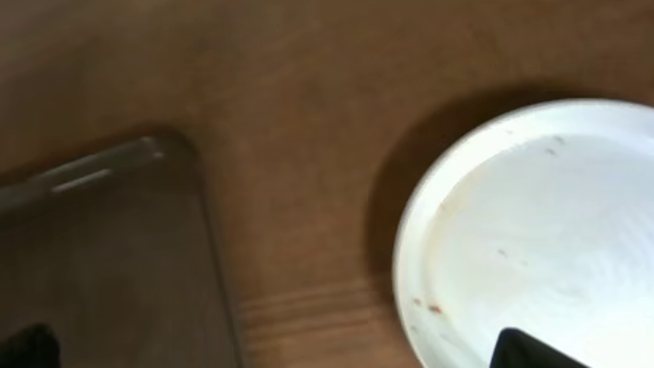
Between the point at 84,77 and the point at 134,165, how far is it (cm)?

9.0 cm

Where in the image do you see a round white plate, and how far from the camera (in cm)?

576,269, 27.3 cm

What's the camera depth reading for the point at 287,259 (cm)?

30.9 cm

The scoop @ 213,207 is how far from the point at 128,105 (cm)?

Not in view

